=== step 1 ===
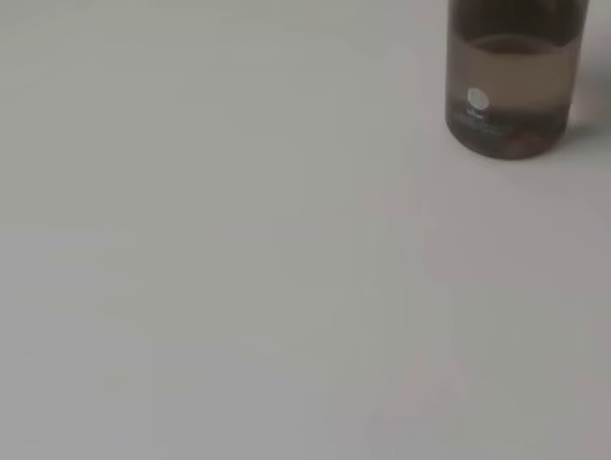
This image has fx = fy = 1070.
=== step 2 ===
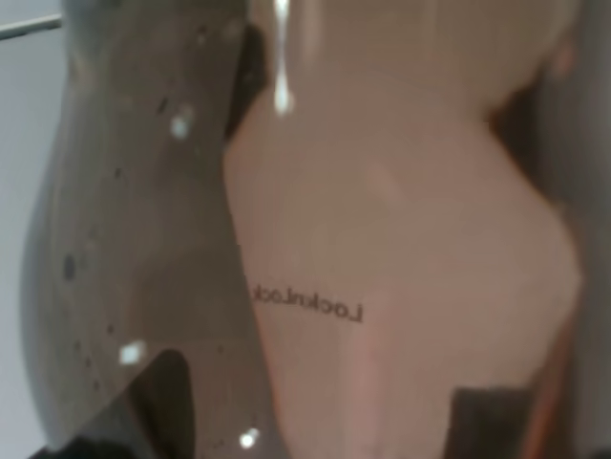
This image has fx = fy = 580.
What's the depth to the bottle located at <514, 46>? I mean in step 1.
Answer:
0.464 metres.
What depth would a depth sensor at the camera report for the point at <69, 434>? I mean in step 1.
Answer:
Roughly 0.414 metres.
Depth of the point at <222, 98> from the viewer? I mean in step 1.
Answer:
That's 0.550 metres.
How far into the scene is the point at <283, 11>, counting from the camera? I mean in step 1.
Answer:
It's about 0.598 metres away.
